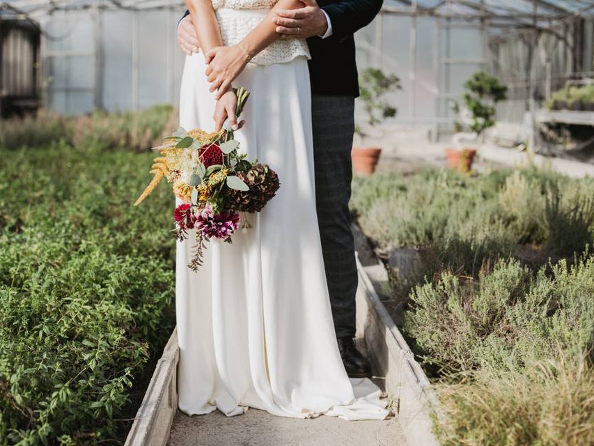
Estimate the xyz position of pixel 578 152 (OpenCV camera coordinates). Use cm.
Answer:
(466, -117, 1138)

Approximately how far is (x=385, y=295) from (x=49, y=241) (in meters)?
1.65

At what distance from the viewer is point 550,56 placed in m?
16.4

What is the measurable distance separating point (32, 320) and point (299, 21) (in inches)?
55.1

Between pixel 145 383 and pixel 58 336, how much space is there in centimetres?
39

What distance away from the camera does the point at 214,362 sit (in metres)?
2.49

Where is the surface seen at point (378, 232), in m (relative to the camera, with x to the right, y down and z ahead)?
(0.59, 0.07, 4.97)

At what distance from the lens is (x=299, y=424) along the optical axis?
233 centimetres

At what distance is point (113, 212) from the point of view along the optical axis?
14.6ft

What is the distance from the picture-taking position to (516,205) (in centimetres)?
461

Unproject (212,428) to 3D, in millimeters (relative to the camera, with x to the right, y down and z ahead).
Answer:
(-286, 689, 2291)

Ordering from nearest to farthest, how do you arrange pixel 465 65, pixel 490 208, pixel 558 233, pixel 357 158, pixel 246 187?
1. pixel 246 187
2. pixel 558 233
3. pixel 490 208
4. pixel 357 158
5. pixel 465 65

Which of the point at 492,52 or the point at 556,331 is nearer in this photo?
the point at 556,331

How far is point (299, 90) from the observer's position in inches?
94.4

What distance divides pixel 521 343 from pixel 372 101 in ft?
31.3

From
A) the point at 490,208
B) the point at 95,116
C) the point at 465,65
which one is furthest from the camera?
the point at 465,65

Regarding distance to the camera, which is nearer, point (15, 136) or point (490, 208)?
point (490, 208)

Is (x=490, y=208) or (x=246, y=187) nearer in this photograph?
(x=246, y=187)

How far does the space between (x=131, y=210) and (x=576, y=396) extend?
320 cm

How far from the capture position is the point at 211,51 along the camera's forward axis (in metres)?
2.31

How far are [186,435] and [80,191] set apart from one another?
326cm

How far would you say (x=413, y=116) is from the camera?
1574cm

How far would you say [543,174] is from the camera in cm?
544
